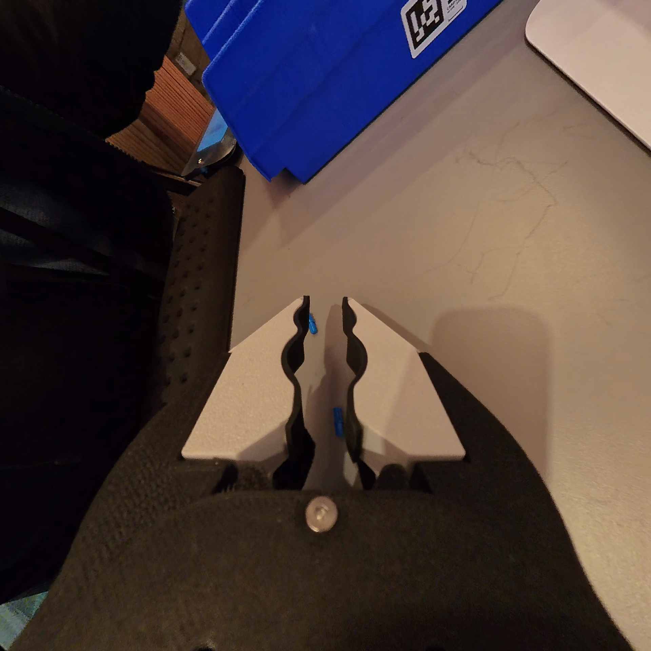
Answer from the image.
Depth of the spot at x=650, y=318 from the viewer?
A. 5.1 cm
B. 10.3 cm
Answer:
B.
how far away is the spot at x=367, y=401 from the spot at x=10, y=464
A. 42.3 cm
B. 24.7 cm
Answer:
B.
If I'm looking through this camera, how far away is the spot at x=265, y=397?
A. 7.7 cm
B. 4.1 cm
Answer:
A.
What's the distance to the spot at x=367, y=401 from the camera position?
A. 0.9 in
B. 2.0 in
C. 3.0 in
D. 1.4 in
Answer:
C.
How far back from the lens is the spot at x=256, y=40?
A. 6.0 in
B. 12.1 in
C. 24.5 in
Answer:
A.
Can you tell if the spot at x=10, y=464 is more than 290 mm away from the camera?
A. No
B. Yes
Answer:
A.
